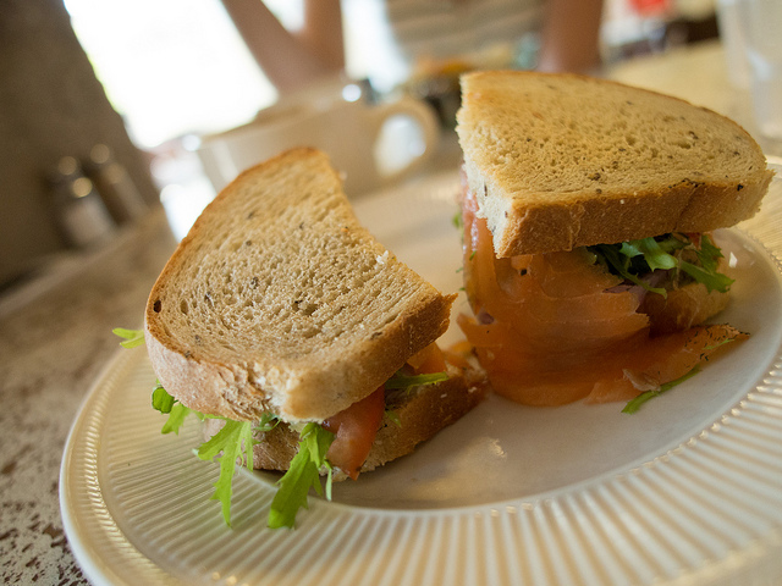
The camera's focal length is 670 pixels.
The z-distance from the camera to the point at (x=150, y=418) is 225 millimeters.
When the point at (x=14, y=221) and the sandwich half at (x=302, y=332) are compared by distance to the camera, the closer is the sandwich half at (x=302, y=332).
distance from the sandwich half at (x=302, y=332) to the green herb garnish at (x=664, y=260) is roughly 113 millimeters
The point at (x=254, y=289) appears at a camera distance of 223 millimeters.
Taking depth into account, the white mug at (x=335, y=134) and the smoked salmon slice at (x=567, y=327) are 203 millimeters apart.
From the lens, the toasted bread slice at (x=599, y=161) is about 218 millimeters away.
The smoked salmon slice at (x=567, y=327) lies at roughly 214 millimeters from the camera.
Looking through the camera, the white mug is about 369 millimeters away.
